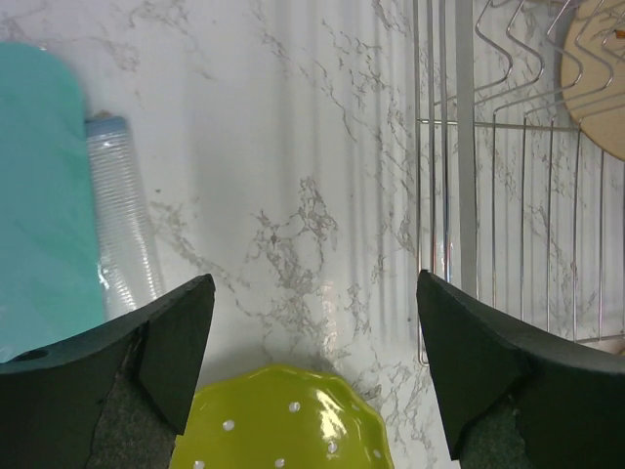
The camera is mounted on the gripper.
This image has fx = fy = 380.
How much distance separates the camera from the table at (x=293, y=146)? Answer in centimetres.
29.5
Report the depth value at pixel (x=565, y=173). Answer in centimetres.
36.7
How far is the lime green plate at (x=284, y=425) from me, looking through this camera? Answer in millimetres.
290
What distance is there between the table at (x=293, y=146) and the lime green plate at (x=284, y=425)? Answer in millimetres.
214
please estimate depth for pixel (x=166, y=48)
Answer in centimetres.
26.7
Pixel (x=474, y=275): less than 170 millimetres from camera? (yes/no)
no
